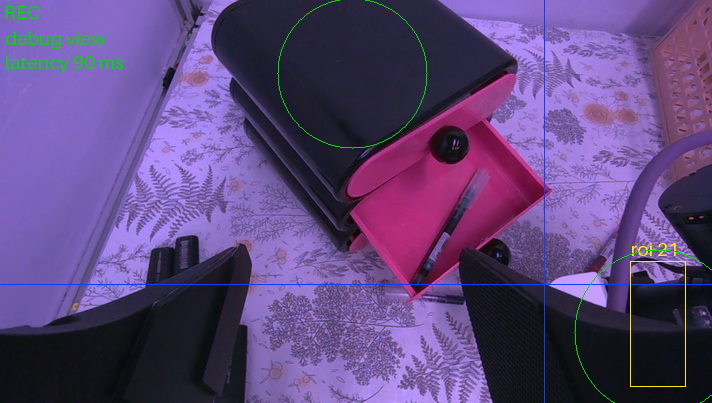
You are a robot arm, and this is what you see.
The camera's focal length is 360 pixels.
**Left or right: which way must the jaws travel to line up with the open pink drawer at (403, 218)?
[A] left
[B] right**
[B] right

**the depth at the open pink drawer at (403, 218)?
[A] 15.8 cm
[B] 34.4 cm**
[B] 34.4 cm

